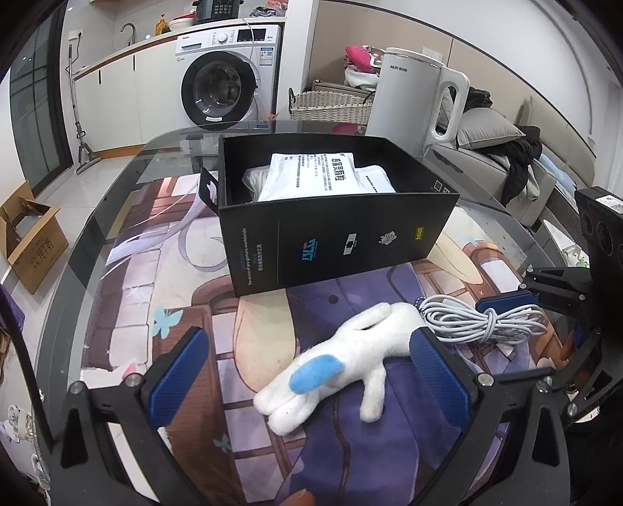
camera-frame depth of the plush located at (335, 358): 116 mm
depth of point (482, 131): 973 mm
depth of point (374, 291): 179 mm
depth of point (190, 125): 1224 mm
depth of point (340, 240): 153 mm
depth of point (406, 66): 309 mm
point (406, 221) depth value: 162 mm
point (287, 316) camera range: 156 mm
